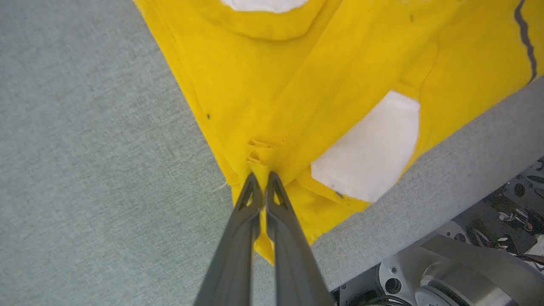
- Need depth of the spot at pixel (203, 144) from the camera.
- around 0.113 meters
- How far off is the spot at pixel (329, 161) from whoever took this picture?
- around 0.108 meters
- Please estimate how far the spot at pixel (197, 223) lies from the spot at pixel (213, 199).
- around 0.017 meters
